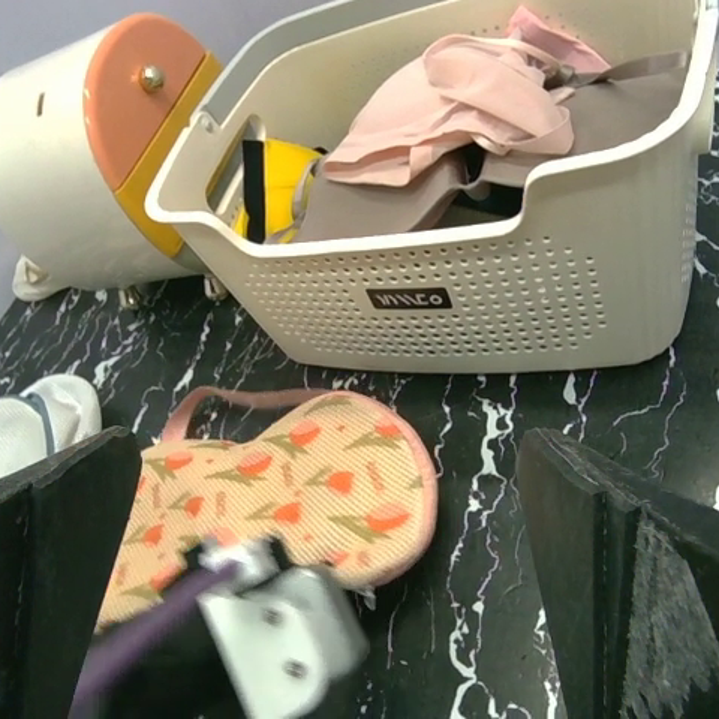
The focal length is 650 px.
the white basket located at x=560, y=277 separation from fingertips - 11 in.
